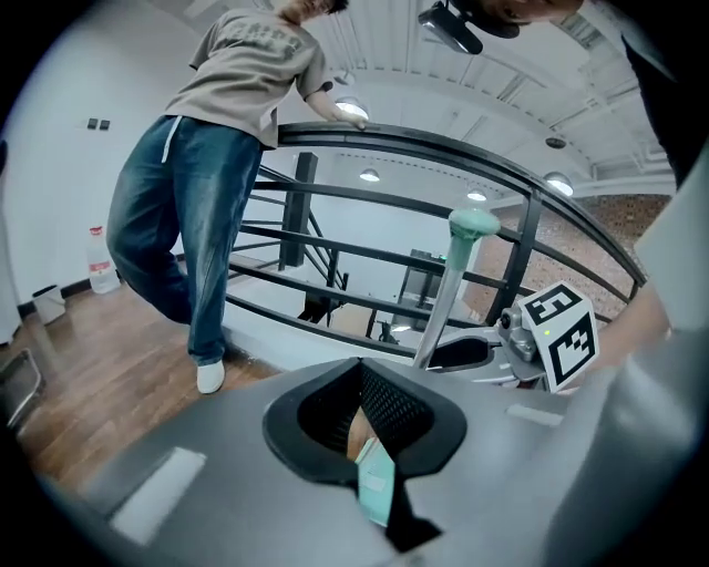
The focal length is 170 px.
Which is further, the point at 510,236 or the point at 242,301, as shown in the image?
the point at 242,301

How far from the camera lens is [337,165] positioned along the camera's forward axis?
4.10 metres

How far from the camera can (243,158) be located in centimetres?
34.3

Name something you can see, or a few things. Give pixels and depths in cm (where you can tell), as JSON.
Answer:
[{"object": "black curved railing", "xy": [443, 150], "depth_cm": 37.0}, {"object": "pole", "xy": [443, 299]}]

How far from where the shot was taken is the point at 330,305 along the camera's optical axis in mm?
3297

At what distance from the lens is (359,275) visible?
5038 millimetres

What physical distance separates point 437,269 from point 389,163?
4.73m

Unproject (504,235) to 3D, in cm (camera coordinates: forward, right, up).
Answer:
(40.7, 45.8, 14.3)

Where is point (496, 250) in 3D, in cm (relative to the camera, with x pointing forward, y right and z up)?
(381.2, 390.5, 85.5)

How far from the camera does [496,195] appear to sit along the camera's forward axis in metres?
3.74

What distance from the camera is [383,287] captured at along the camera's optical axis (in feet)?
17.03

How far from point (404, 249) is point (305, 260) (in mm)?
3601

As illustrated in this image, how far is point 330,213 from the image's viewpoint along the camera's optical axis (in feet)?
15.04

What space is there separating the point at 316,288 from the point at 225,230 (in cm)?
33.9

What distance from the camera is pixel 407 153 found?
1.340 ft

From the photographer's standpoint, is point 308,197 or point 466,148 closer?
point 466,148

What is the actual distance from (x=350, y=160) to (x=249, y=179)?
4714 mm
